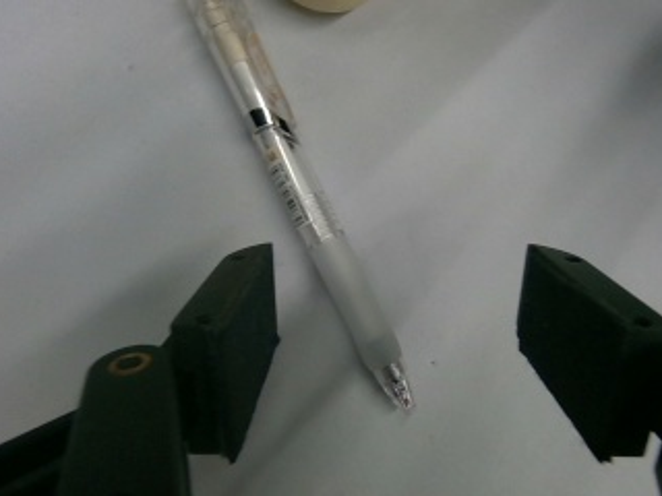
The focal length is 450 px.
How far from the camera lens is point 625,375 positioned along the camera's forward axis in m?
0.065

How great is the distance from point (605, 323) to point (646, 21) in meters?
0.192

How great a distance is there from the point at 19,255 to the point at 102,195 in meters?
0.025

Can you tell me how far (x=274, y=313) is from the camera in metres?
0.100

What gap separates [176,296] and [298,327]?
3.5 cm

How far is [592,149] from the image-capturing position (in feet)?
0.557

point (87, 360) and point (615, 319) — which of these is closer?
point (615, 319)

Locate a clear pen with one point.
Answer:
[305, 203]

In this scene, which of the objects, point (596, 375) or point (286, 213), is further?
point (286, 213)

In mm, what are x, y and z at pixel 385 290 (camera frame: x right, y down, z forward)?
(17, 13, 140)

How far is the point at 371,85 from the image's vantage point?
15.2 centimetres

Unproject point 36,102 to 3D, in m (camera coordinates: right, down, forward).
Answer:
(-0.080, -0.040, 0.127)

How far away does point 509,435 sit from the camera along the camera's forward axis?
140mm

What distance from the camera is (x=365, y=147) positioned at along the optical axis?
0.483 ft

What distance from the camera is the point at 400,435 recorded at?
132 millimetres

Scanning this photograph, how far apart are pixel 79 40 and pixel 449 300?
0.443 feet

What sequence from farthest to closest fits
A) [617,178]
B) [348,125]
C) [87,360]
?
[617,178]
[348,125]
[87,360]

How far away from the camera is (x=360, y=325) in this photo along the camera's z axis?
0.416ft
